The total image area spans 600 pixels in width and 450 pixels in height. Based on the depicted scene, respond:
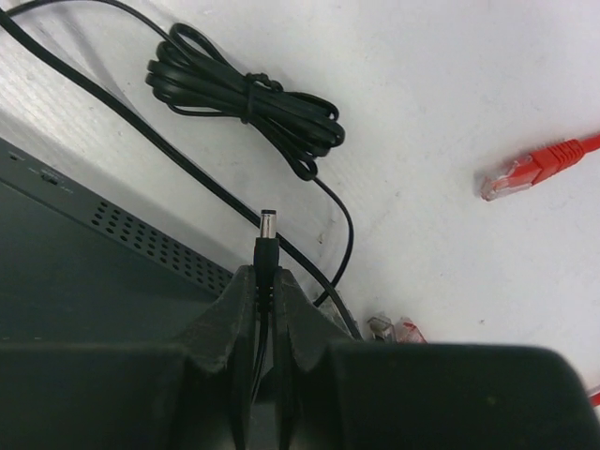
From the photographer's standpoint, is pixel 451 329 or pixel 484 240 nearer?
pixel 484 240

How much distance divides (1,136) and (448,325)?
20.8 centimetres

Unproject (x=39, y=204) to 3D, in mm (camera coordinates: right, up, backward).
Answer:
(-75, 6, -111)

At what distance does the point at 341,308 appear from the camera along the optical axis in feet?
0.597

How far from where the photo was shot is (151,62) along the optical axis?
0.117 metres

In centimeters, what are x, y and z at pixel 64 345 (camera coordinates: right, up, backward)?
(-2.0, -1.0, -3.2)

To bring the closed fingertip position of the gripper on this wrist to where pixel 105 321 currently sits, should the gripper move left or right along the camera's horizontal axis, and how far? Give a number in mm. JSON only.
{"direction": "left", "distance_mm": 52}

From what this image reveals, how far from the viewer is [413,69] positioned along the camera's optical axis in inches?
5.81

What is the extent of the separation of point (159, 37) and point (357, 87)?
6.8cm

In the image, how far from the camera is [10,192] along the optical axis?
107 millimetres

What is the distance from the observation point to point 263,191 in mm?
154

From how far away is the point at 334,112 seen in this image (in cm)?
13.4

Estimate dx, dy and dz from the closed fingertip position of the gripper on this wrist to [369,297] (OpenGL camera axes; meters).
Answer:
(0.045, -0.015, -0.041)

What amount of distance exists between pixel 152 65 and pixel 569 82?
0.516 feet

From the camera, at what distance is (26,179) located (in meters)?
0.112

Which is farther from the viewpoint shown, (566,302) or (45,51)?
(566,302)

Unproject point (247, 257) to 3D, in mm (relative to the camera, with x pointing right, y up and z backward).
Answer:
(-22, -13, -165)

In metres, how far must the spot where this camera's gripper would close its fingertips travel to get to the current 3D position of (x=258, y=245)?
0.016

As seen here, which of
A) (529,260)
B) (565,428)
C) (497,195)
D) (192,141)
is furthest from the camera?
(529,260)

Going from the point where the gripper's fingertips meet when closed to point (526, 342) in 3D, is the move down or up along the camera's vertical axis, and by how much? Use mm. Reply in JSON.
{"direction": "down", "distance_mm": 47}

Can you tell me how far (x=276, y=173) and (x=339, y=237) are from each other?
1.59 inches

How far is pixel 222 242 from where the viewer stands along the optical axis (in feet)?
0.522

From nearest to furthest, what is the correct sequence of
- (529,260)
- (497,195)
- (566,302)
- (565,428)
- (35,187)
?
1. (565,428)
2. (35,187)
3. (497,195)
4. (529,260)
5. (566,302)

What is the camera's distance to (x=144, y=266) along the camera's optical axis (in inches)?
5.01

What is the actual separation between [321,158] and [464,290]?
4.10 inches

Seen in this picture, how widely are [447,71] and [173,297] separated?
12.6 cm

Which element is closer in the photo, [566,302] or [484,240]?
[484,240]
